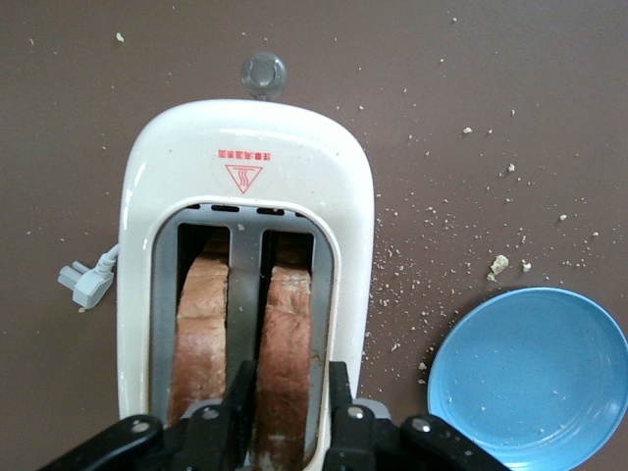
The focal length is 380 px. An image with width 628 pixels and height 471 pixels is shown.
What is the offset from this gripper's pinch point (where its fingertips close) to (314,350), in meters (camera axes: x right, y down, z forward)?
(0.009, -0.005, 0.031)

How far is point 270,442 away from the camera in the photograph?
5.25 inches

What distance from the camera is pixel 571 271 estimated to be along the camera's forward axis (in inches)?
14.28

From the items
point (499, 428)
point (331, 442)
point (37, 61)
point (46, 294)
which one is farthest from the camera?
point (499, 428)

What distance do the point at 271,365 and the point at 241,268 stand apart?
0.209 ft

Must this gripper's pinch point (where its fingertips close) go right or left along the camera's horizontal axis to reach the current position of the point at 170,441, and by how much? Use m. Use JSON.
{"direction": "left", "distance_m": 0.032}

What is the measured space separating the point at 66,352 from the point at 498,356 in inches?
16.15

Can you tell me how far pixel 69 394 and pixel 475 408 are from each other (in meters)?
0.393

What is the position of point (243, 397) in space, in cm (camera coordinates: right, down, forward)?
(-2.6, 5.6, 13.3)

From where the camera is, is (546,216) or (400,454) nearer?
(400,454)

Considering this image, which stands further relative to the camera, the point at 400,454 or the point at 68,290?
the point at 68,290

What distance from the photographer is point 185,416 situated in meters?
0.118

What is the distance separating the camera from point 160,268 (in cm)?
18.5

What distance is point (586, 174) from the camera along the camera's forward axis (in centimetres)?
34.8

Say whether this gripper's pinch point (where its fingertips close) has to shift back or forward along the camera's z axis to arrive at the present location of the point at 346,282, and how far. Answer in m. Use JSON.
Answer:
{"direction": "forward", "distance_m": 0.024}

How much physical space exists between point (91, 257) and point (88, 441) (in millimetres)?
274

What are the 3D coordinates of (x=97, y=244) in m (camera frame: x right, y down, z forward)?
(-0.195, 0.005, 0.335)

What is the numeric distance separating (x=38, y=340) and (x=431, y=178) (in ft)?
1.274

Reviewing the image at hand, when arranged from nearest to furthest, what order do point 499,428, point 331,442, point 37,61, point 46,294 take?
point 331,442
point 37,61
point 46,294
point 499,428

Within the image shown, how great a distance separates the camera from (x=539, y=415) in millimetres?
381

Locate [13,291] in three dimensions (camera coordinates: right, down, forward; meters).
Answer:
(-0.273, 0.047, 0.338)

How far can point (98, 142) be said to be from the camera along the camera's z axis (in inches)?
12.68

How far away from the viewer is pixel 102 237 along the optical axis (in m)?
0.334

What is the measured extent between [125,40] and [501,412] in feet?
1.598

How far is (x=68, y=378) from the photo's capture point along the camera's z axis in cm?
35.3

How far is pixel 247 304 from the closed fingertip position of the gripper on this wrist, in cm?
4.8
